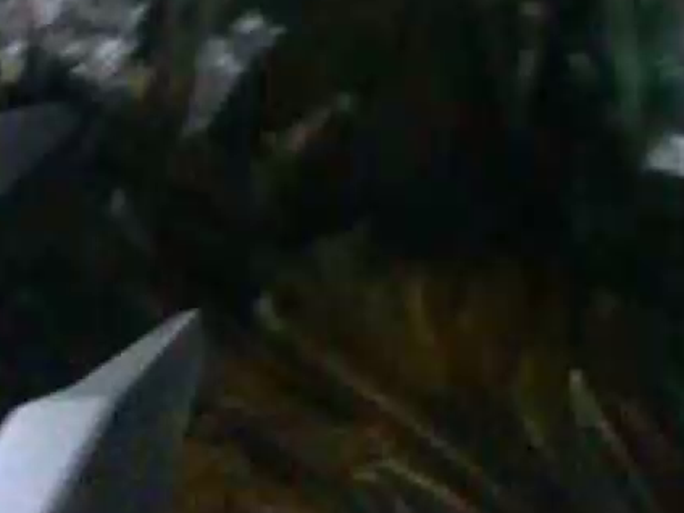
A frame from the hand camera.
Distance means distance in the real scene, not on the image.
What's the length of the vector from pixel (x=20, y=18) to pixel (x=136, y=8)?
1.0 in
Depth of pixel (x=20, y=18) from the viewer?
7.7 in
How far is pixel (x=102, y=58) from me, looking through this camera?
7.7 in
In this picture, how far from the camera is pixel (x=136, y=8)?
7.7 in
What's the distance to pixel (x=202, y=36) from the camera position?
7.8 in
